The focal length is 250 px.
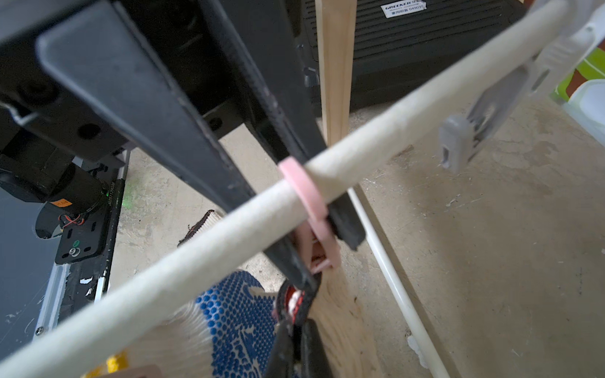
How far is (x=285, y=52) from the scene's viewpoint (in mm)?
64

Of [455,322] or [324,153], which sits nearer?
[324,153]

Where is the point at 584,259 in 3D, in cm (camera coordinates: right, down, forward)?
(31.0, 7.3, 27.8)

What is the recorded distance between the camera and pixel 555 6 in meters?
0.068

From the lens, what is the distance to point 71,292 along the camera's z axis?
339 mm

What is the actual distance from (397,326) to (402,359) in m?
0.029

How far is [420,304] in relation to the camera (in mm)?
277

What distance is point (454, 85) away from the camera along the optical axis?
6.2 centimetres

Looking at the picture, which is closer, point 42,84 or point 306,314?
point 42,84

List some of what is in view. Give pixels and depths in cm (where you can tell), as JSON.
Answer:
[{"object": "blue-dotted glove", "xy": [239, 327]}, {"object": "pink clip", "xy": [304, 191], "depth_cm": 5.1}]

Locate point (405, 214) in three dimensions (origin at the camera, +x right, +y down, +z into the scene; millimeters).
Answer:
(136, 32, 330)

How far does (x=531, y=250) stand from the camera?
289mm

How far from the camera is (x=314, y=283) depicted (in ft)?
0.206

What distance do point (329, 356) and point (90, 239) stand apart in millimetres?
426

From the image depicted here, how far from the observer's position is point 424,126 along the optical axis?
6.1cm

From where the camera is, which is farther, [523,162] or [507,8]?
[507,8]

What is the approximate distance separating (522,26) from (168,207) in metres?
0.428

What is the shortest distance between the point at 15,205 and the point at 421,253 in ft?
2.223
